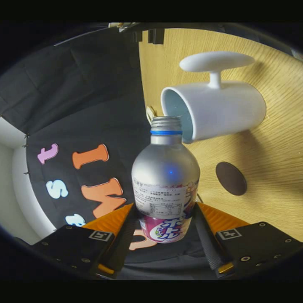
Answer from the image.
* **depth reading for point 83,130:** 75.2 cm.
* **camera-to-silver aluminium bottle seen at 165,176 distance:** 9.9 cm.
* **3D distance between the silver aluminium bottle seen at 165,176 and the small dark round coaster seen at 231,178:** 15.6 cm.
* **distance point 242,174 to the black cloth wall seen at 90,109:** 84.9 cm.
